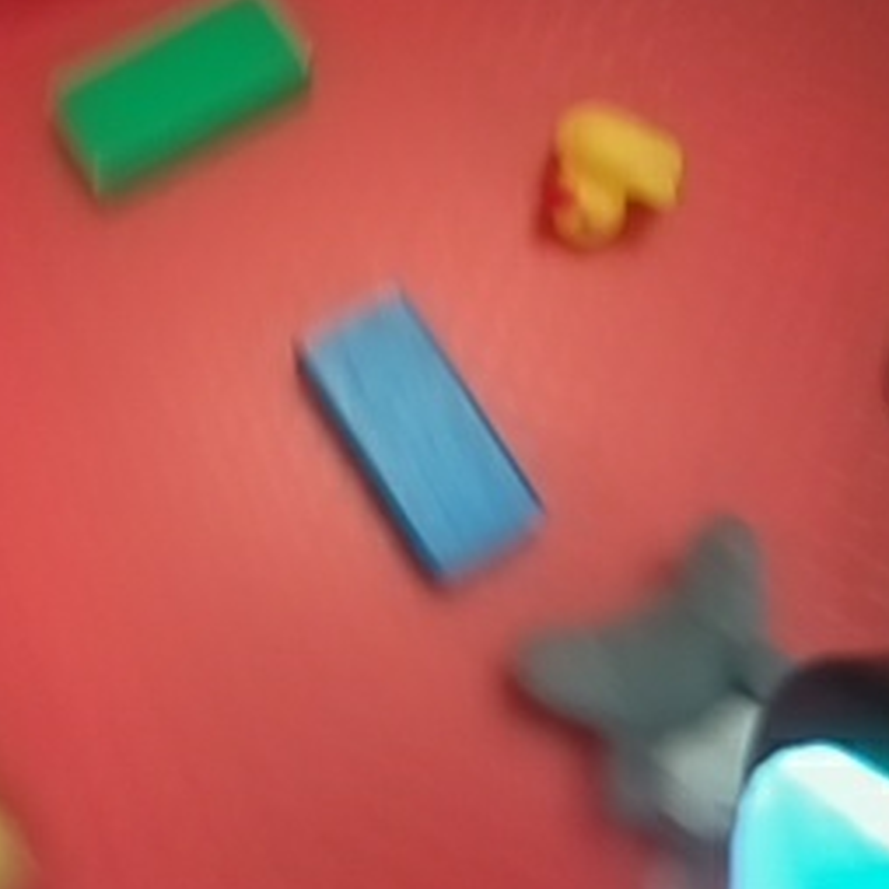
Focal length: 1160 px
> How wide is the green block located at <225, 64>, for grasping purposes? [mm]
35 millimetres.
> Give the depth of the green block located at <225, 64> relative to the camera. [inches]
12.2 inches.
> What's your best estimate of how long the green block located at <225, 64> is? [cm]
6.6 centimetres.
